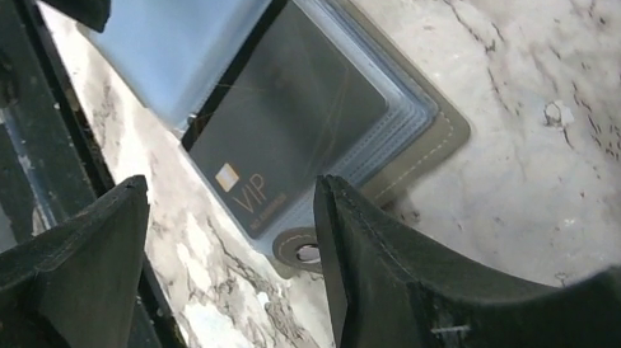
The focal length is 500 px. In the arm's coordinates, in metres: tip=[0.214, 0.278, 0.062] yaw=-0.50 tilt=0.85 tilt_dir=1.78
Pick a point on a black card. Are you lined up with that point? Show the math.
Black card: pixel (290, 106)
Going straight down, the gripper lands at: (299, 154)
Offset right in the picture ≈ -0.004 m
Offset up in the picture ≈ 0.017 m
Picture right, in the arm's axes = (cos(yaw), sin(yaw)) = (cos(-0.50), sin(-0.50)) = (0.878, -0.479)
Picture up, in the arm's axes = (-sin(yaw), cos(yaw)) = (0.479, 0.878)
Move = offset right × picture right + offset up × picture up = -0.004 × (0.878, -0.479) + 0.017 × (0.479, 0.878) = (0.005, 0.017) m
Goal = tip + move = (0.214, 0.278) + (0.005, 0.017) = (0.219, 0.295) m
Length of the move = √(0.005² + 0.017²) = 0.018 m
Lined up (within 0.02 m)? 0.018 < 0.02, so yes
